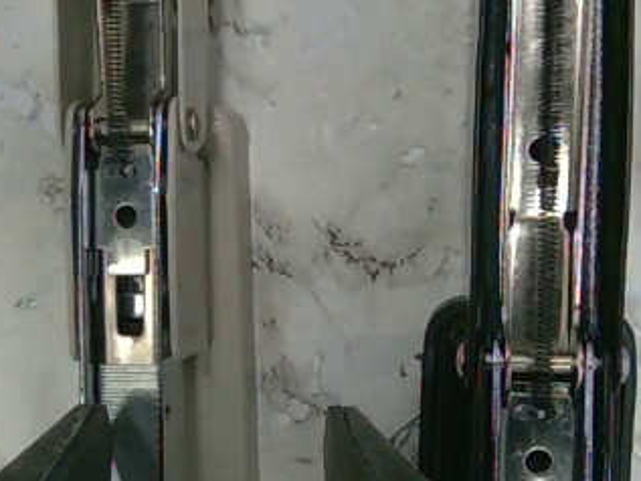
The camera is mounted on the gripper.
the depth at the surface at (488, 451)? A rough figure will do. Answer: 142 mm
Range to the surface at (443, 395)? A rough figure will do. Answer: 159 mm
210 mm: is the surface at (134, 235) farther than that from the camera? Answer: no
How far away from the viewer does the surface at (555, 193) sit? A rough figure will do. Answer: 144 mm
